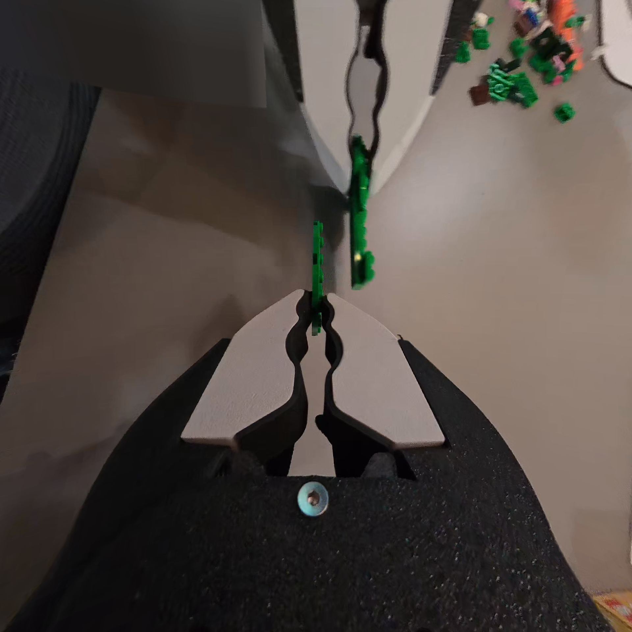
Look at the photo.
**What distance separates the spot at [563, 149] from the spot at [49, 198] (inches)?**
17.6 inches

**For the spot at [49, 198] and the spot at [563, 149], which is farther from the camera?**
the spot at [563, 149]

**For this image, determine the depth of the spot at [460, 312]. (in inches)**
9.1 inches

**What's the distance to the spot at [530, 245] from the camera position (inches)?**
10.2 inches

**How much distance lies between the spot at [530, 245] and the spot at [560, 620], point to point (inches)?**
11.9 inches

**How far would I have to move to get from the spot at [460, 312] to the spot at [163, 243] in a straight line (inches)?**
9.4 inches

**So how far away from us is the spot at [17, 203] in this picture (inches)?**
5.7 inches

**Find the distance between the spot at [560, 620] and the camera. (in inches)**
1.5 inches

